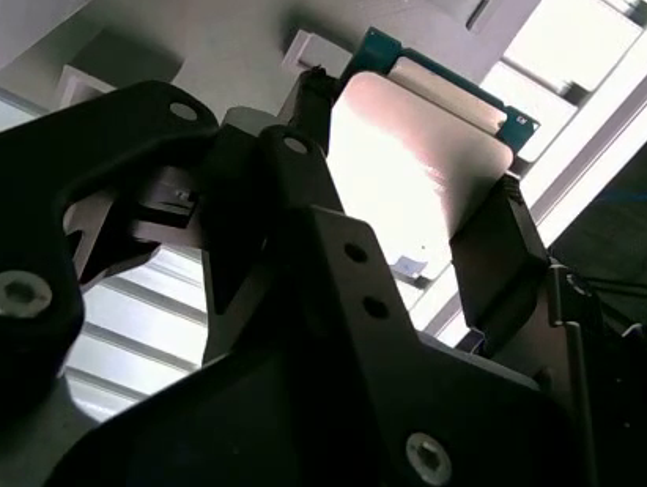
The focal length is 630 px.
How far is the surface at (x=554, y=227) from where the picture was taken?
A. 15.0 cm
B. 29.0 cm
B.
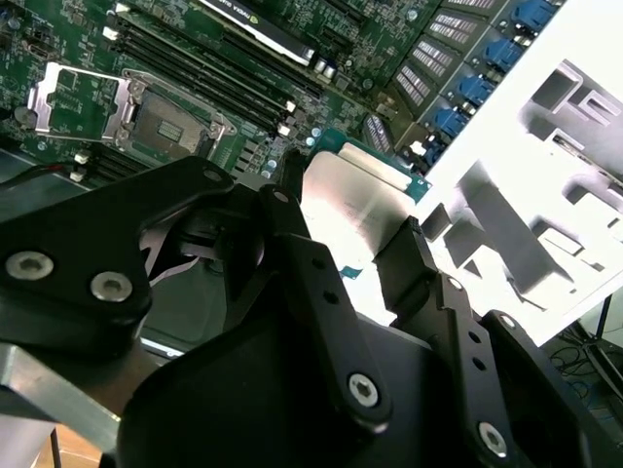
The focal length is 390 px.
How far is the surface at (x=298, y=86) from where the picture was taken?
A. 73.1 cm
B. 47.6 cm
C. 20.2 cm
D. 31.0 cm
D.
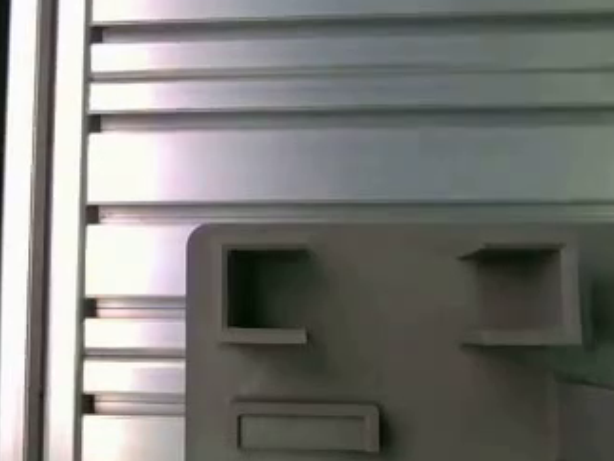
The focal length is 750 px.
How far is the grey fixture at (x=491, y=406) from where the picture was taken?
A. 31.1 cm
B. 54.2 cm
A.
